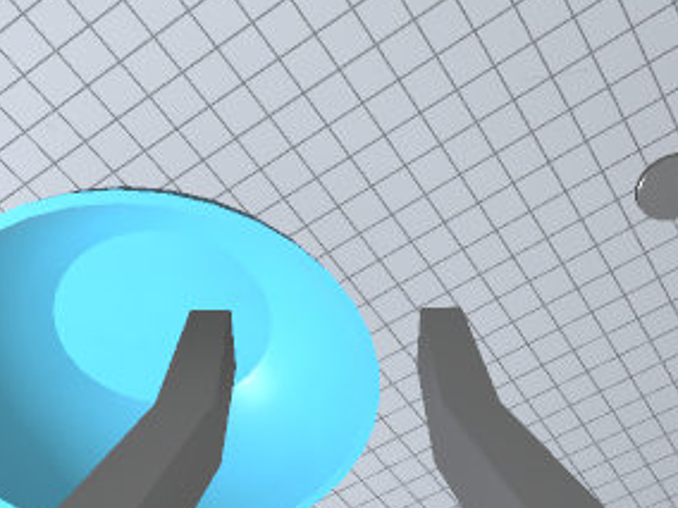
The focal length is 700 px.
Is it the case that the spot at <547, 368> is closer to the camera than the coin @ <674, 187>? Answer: Nope
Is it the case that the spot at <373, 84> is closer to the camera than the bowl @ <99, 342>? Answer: Yep
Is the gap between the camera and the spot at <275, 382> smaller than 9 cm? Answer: Nope
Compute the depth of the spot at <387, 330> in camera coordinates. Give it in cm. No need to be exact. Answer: 20
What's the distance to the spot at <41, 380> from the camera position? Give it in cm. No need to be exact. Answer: 19
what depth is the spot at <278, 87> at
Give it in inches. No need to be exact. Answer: 6
